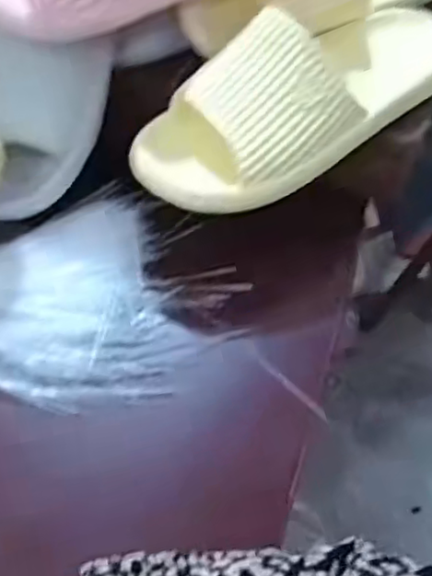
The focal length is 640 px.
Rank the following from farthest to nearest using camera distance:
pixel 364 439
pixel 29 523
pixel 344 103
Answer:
pixel 364 439
pixel 29 523
pixel 344 103

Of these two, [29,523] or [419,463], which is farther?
[419,463]

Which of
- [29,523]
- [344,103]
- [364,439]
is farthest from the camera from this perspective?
[364,439]

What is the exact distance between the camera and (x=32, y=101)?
1.609 ft

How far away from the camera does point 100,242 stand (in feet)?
1.712

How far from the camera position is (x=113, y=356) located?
1.528 ft

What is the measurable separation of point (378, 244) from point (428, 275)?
12.1 cm

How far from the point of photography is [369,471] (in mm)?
1211

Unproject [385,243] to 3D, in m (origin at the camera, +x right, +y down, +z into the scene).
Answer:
(0.349, -0.086, 1.393)

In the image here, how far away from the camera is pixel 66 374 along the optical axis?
1.471ft

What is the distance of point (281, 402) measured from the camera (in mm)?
479

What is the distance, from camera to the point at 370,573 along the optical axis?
0.306 m

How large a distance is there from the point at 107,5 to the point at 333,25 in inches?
6.82

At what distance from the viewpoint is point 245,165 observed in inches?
17.57

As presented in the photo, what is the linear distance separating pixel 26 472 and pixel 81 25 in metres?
0.363

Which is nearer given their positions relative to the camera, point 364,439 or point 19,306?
point 19,306

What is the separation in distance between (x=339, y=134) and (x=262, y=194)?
71mm

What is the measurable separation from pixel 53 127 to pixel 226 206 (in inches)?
5.83

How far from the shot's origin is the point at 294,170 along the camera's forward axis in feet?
1.493

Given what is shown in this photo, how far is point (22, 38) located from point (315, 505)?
0.932 meters

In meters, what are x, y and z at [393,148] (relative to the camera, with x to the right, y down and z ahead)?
(0.138, -0.107, 0.536)

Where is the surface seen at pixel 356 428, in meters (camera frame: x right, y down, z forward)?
(0.268, 0.276, 1.237)
